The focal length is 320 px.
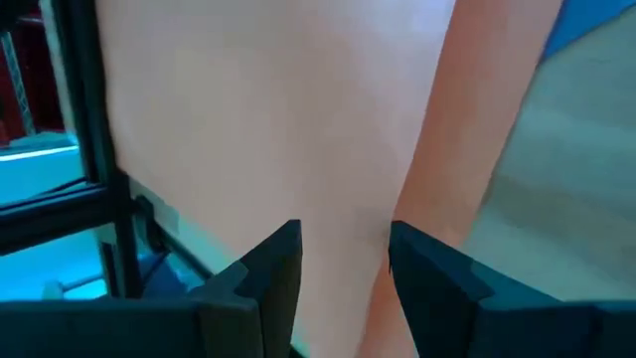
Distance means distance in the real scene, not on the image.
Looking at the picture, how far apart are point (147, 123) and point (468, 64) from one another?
248 millimetres

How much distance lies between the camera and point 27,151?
8.598ft

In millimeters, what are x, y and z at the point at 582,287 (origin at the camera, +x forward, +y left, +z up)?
(96, -79, -32)

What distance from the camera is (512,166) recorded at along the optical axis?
10.0cm

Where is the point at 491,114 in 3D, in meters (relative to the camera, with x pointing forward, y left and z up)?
(0.101, -0.054, 0.021)

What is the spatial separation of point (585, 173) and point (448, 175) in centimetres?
3.8

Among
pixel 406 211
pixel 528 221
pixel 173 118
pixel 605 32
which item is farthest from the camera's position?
pixel 173 118

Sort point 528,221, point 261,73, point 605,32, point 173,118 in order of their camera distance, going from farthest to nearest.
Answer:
point 173,118
point 261,73
point 528,221
point 605,32

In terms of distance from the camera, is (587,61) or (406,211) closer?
(587,61)

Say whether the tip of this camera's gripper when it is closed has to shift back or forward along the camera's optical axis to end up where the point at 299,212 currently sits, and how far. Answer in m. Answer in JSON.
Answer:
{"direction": "forward", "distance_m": 0.061}

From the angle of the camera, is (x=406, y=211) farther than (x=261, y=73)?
No

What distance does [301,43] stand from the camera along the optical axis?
0.463ft

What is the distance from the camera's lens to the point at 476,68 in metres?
0.100

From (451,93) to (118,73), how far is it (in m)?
0.276

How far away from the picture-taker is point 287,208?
0.176 metres

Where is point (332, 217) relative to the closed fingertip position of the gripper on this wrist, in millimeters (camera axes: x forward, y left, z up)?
(47, 4, 1)

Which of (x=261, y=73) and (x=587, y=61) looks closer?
(x=587, y=61)

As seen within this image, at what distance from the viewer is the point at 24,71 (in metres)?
1.538

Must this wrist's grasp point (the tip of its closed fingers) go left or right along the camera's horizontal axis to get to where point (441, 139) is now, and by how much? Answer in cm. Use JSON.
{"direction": "right", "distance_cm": 3.3}

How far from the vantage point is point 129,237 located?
360 millimetres

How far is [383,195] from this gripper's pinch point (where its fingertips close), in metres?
0.031

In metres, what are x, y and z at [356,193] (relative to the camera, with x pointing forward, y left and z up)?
(0.143, -0.017, -0.006)

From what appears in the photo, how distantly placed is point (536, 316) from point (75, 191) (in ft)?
1.268

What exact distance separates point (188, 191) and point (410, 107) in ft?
0.629

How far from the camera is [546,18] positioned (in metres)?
0.086

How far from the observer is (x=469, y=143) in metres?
0.107

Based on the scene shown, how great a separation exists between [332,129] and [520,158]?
73 mm
